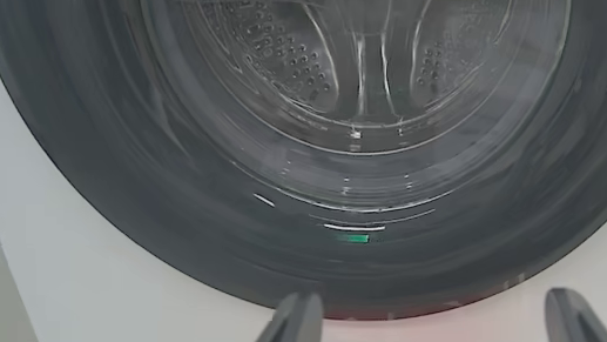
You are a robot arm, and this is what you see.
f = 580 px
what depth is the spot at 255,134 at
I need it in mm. 398 mm
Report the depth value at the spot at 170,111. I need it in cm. 37.1 cm
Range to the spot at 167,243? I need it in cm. 37.8 cm
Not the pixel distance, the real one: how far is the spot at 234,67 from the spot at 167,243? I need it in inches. 4.6 in
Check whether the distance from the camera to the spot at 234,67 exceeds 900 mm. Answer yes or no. no
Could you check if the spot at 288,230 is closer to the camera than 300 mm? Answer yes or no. no
